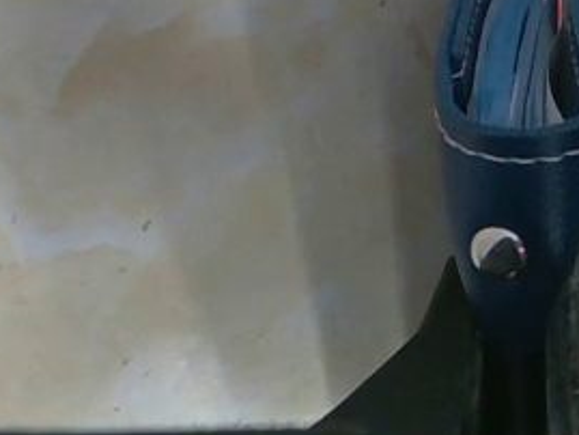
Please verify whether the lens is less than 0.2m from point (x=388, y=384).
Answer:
yes
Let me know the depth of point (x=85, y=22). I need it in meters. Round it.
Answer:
0.13m
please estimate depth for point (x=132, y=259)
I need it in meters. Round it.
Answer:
0.15m
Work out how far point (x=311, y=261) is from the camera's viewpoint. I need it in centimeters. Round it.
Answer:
16cm
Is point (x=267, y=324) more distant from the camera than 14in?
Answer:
no
